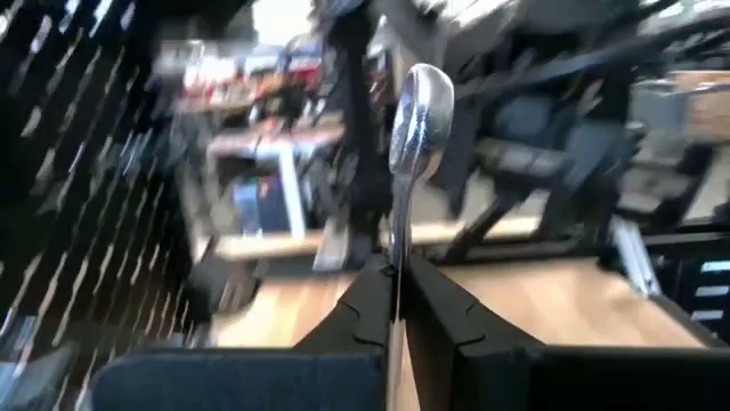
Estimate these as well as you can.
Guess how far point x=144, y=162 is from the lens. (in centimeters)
Approx. 31.3 cm
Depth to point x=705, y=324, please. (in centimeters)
Approx. 58.0 cm
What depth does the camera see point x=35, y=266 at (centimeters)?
Approx. 21.6 cm
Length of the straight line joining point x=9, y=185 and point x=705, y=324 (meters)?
Approx. 0.849 m
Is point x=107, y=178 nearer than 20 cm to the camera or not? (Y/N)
N
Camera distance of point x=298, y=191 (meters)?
Approx. 2.395 m
